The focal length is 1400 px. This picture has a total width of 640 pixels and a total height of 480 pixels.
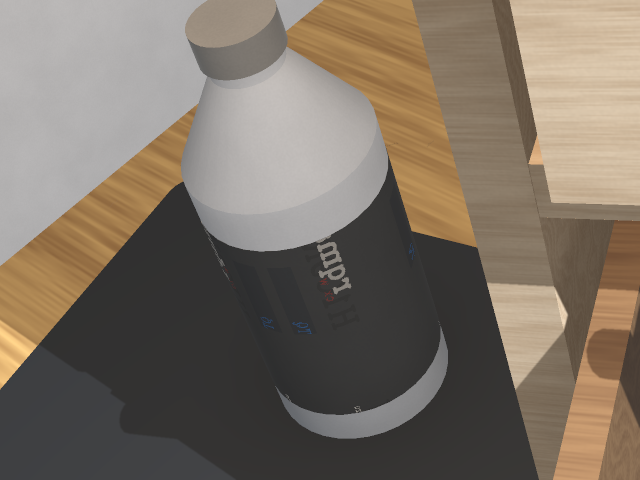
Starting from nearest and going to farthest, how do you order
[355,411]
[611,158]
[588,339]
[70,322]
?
[611,158] → [588,339] → [355,411] → [70,322]

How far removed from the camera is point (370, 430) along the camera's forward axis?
0.53m

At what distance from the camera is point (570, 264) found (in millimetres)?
297

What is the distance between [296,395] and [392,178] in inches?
3.78

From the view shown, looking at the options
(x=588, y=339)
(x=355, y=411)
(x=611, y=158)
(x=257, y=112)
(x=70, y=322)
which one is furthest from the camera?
(x=70, y=322)

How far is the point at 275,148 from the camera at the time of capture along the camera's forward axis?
444 mm

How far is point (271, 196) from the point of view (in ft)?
1.47

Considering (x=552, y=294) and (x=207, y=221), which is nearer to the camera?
(x=552, y=294)

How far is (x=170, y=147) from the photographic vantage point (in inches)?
27.27

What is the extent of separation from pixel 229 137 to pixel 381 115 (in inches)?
9.04

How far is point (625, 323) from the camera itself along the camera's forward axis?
0.27 metres

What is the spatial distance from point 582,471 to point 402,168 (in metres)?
0.39

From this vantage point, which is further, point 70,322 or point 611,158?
point 70,322

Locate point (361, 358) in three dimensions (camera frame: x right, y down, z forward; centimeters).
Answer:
(1.5, 4.2, 50.0)

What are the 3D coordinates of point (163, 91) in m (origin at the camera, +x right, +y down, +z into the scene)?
(-0.090, -0.086, 0.805)

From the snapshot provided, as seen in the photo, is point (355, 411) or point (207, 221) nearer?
point (207, 221)

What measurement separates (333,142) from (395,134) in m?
0.21

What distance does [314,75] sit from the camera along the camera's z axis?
45.3cm

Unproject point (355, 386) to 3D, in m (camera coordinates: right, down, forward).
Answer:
(0.013, 0.053, 0.509)

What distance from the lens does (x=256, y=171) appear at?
44.6 cm

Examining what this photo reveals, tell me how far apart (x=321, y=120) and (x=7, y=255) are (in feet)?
1.21

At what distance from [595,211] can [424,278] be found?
0.25 metres

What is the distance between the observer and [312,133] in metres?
0.45
